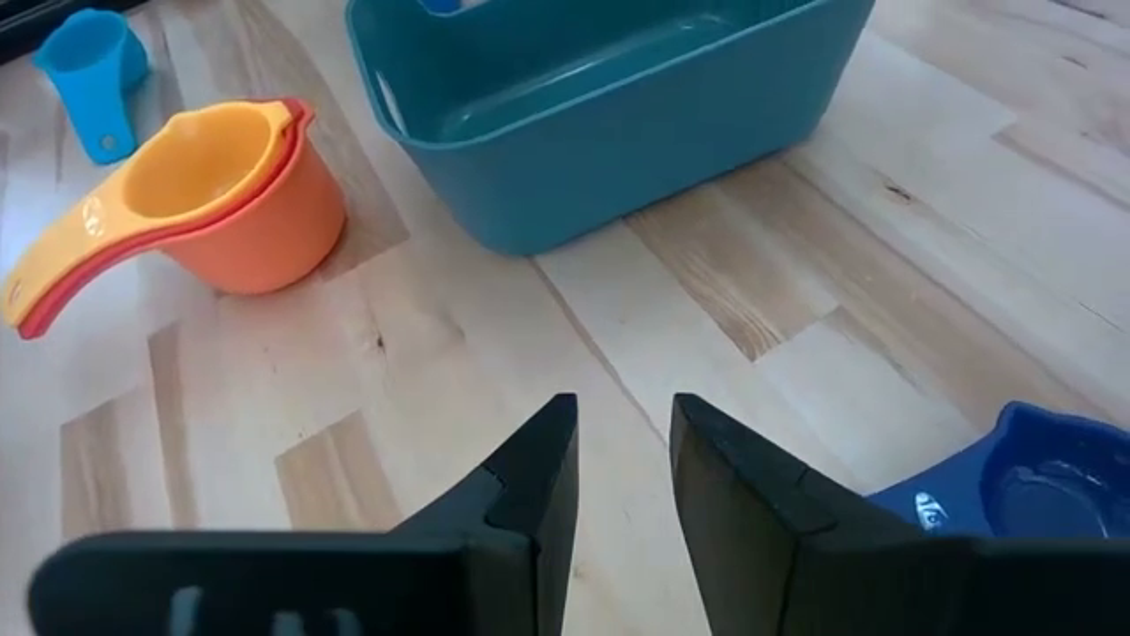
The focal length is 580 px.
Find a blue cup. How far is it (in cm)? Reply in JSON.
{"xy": [92, 59], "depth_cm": 39.1}
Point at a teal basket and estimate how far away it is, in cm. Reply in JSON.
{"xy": [567, 106], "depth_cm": 18.4}
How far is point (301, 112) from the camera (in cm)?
25.1
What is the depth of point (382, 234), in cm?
28.2
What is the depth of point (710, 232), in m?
0.25
